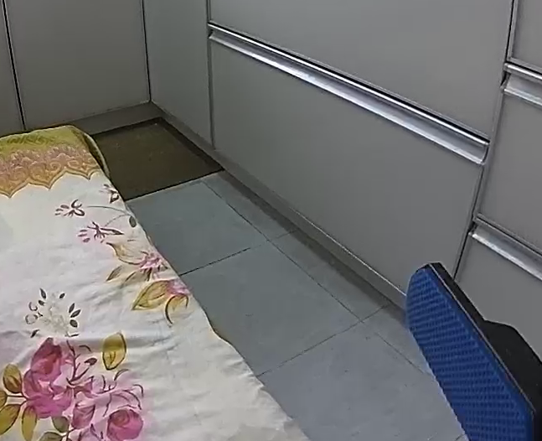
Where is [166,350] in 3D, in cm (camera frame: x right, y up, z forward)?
(-9.6, -12.7, 47.9)

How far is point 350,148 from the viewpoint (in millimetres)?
871

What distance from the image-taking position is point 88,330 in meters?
0.494

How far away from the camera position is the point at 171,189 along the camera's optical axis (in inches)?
51.52

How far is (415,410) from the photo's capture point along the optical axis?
0.782 metres

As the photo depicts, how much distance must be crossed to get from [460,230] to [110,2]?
1.121m

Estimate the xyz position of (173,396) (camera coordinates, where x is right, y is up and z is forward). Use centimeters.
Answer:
(-8.1, -15.9, 43.6)

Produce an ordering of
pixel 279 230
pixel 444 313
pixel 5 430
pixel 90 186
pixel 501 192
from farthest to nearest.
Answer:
pixel 279 230 > pixel 90 186 > pixel 501 192 > pixel 5 430 > pixel 444 313

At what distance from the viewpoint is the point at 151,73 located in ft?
4.869

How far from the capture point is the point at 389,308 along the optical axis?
0.975 meters

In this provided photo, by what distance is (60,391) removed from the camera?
16.96 inches

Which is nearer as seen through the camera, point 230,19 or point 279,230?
point 230,19

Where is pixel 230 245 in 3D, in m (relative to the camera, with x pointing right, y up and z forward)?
(-0.087, -0.054, 1.125)

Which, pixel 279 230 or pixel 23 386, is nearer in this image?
pixel 23 386

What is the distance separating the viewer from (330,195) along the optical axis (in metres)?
0.963

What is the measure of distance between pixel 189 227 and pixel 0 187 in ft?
1.738

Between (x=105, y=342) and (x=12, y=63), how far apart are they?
1064mm

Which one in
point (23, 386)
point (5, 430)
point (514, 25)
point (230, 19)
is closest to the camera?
point (5, 430)

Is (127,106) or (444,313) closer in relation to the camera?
(444,313)

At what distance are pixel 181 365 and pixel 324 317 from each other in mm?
528

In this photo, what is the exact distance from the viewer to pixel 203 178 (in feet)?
4.415

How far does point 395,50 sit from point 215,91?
58.4 cm

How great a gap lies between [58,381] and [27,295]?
13.5 centimetres
